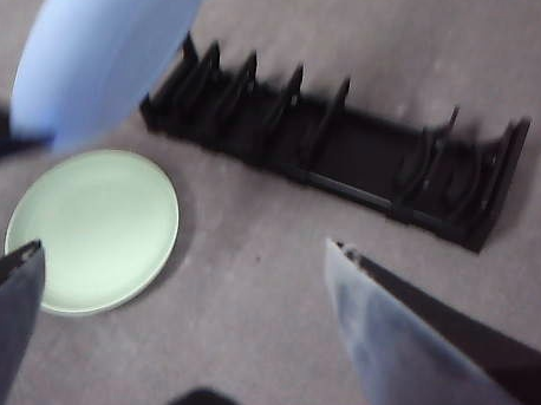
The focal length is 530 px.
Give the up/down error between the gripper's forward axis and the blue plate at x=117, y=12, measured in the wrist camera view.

Estimate: 3.2 cm up.

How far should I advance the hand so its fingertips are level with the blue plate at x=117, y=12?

Around 23.8 cm to go.

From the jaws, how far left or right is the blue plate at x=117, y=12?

I'd say 5.0 cm left.

